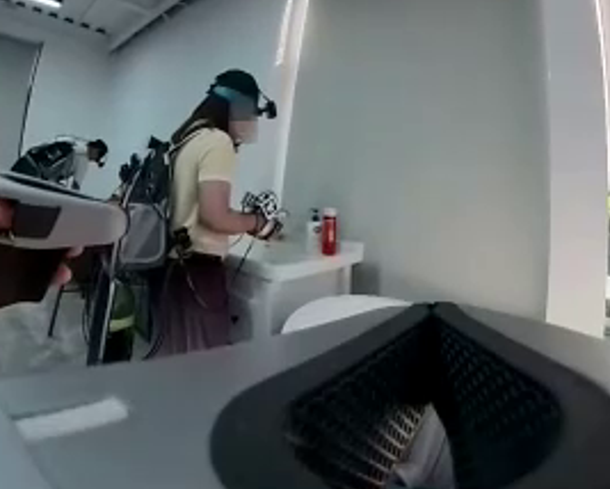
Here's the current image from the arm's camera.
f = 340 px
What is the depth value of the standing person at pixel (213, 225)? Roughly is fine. 4ft
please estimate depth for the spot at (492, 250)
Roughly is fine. 4ft
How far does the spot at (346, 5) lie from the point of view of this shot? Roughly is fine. 6ft
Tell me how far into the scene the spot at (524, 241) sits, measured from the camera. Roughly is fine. 4ft
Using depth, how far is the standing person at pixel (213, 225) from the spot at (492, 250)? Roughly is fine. 3ft
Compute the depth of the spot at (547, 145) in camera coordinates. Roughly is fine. 4ft
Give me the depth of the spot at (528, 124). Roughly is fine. 4ft
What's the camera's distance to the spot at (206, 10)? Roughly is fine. 9ft
